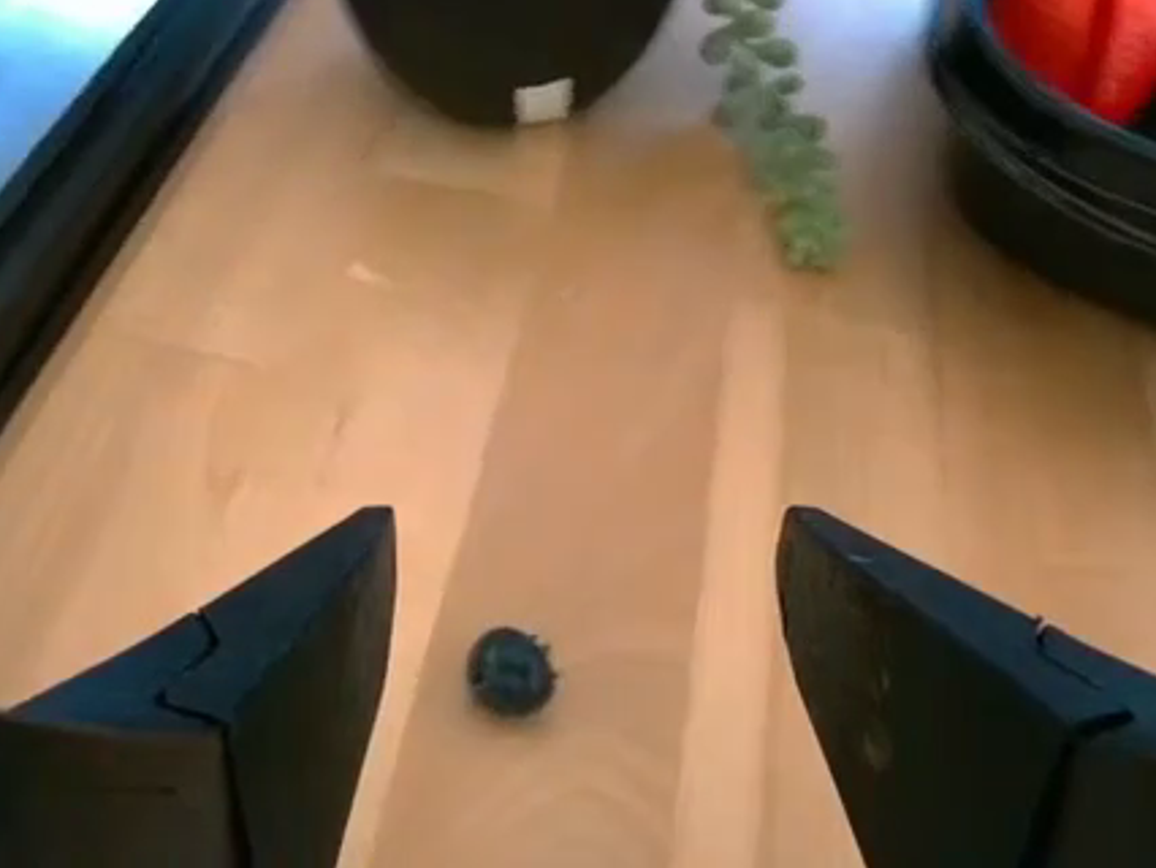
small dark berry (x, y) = (506, 674)
